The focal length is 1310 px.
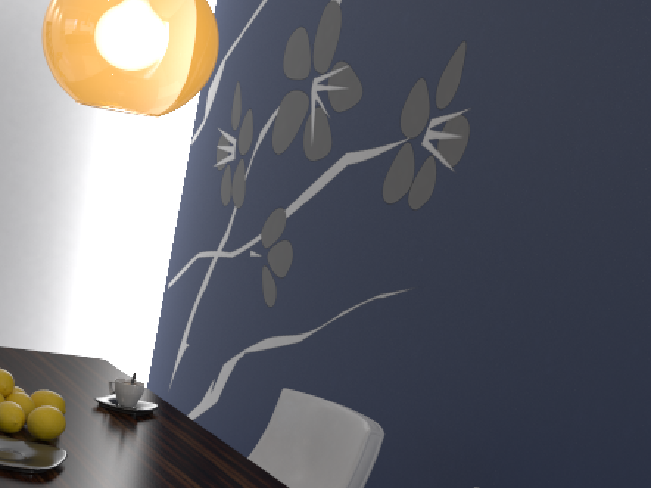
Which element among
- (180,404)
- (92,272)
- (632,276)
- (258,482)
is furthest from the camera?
(92,272)

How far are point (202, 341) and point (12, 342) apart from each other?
1136mm

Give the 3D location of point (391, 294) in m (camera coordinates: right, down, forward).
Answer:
(0.22, 0.17, 4.55)

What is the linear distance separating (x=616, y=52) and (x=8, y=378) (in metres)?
1.87

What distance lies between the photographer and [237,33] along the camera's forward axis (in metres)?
6.12

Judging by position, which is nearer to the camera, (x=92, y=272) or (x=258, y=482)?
(x=258, y=482)

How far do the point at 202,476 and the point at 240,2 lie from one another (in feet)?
12.1

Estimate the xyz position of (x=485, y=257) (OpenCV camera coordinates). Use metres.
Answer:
(0.49, 0.04, 4.09)

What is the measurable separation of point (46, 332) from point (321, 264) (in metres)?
2.10

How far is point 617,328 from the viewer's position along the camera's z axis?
3.52 metres

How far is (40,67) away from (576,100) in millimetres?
3380

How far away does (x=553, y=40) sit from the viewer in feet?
12.9

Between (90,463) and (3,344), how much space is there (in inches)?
152

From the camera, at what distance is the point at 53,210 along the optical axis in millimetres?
6496

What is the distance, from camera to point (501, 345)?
3.95m

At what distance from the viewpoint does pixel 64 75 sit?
2504 mm

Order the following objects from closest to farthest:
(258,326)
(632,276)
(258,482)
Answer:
1. (258,482)
2. (632,276)
3. (258,326)

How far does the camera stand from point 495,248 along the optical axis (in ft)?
13.3

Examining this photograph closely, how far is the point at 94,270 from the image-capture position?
663 cm

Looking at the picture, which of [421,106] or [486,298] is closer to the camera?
[486,298]

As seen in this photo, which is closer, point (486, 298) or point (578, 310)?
point (578, 310)

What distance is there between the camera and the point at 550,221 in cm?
383

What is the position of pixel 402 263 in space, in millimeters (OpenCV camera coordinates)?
(260, 63, 4512)
